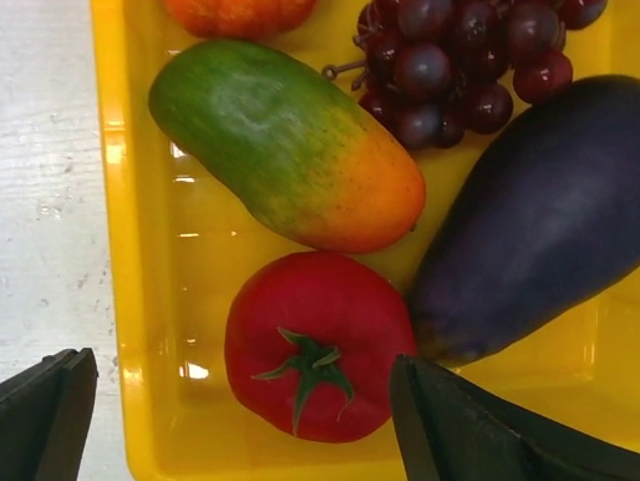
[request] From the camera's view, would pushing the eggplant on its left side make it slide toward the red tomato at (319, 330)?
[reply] no
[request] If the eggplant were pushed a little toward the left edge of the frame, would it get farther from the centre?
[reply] no
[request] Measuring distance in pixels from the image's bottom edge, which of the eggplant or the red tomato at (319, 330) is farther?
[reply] the eggplant
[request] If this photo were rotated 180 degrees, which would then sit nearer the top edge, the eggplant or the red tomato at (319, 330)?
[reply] the red tomato
